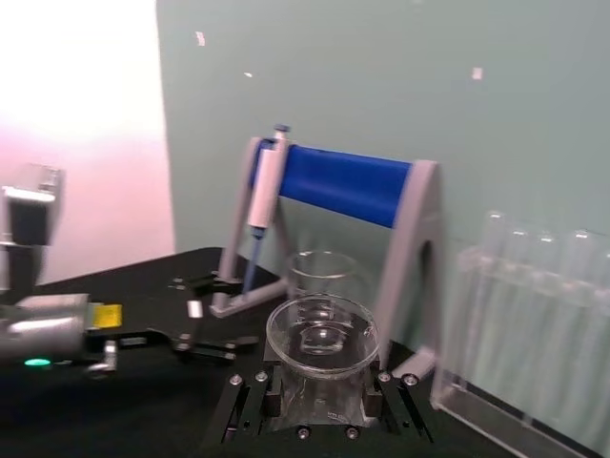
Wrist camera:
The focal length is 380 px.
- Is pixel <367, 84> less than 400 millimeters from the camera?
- no
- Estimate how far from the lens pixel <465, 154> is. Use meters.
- Close to 0.420 meters.
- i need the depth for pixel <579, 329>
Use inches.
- 14.4 inches, roughly.
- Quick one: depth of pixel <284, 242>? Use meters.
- That's 0.650 meters.
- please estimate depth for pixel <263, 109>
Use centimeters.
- Around 68.1 centimeters.
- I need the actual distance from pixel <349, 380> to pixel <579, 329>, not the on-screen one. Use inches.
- Around 13.5 inches.
